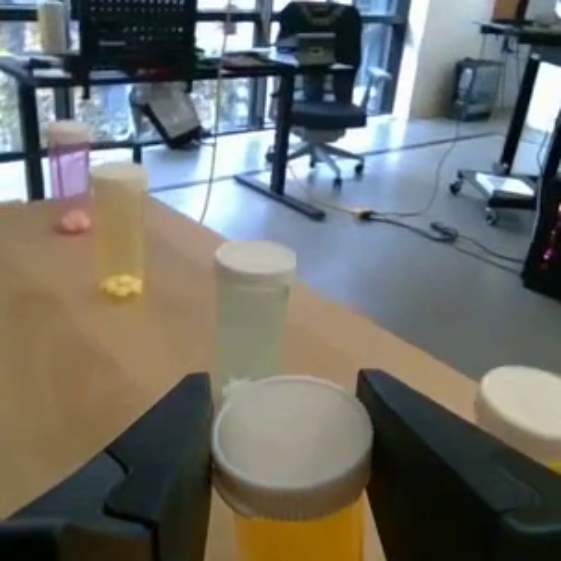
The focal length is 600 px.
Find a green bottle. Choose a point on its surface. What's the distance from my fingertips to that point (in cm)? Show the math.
Where the fingertips would meet: pixel (291, 395), depth ≈ 10.9 cm
Green bottle: pixel (252, 321), depth ≈ 19.3 cm
Forward = object depth - fingertip depth = 19.3 - 10.9 = 8.4 cm
Right of the fingertips ≈ -0.4 cm
Down from the fingertips ≈ -1.0 cm
Total distance = √(forward² + right² + down²) = √(8.4² + (-0.4)² + (-1.0)²) = 8.5 cm
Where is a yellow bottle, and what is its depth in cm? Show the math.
Position in the image: (119, 228)
Edges: (119, 163), (126, 297)
Size in the image = √((126 - 119)² + (297 - 163)²) = 134 px
True size ≈ 6.2 cm
Distance = focal length · true size / size in the image = 600 · 6.2 / 134 = 27.8 cm
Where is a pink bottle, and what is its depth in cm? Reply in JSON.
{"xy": [69, 178], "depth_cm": 34.3}
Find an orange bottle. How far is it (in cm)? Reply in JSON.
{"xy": [291, 497], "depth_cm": 8.4}
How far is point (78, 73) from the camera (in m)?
2.13
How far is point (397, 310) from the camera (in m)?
2.32
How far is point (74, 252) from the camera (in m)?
0.33
